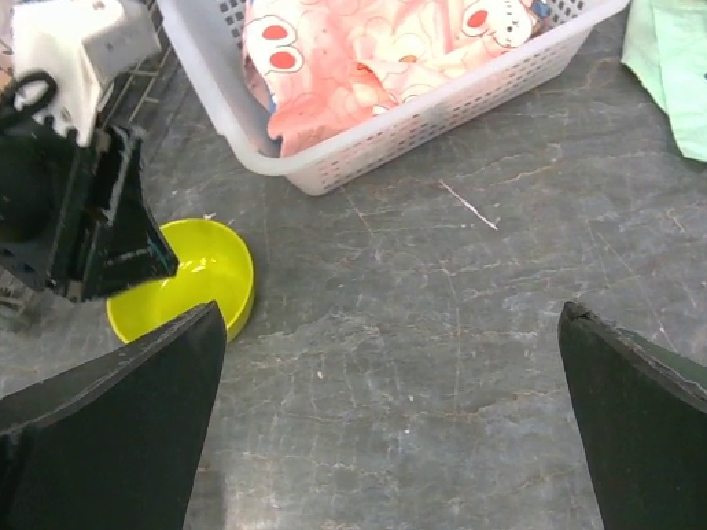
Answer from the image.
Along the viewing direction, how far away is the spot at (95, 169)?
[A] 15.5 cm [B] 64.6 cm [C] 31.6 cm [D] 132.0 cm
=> C
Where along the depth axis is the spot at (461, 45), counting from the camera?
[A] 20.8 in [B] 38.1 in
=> A
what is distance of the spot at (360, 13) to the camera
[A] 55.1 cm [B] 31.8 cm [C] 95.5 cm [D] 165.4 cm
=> A
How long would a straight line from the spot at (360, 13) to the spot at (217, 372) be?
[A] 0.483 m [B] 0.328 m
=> A
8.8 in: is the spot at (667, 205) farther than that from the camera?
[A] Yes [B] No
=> A
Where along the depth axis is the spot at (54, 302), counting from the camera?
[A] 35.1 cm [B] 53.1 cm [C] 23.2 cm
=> B
